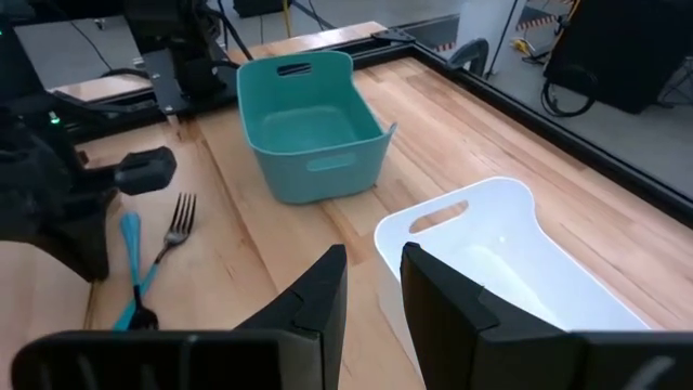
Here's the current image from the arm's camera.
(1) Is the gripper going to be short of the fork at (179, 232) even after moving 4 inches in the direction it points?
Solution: Yes
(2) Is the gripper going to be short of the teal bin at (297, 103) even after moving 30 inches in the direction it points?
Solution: No
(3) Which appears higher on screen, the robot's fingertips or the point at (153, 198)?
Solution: The point at (153, 198)
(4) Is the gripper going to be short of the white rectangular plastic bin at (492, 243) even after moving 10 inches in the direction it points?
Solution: No
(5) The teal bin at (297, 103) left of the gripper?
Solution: Yes
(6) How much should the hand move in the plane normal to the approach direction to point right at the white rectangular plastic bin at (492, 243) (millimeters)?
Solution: 125 to the right, 98 down
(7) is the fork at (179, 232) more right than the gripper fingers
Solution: No
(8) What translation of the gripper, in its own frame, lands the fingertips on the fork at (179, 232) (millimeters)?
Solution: 172 to the left, 99 down, 213 forward
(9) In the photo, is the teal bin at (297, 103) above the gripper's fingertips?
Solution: Yes
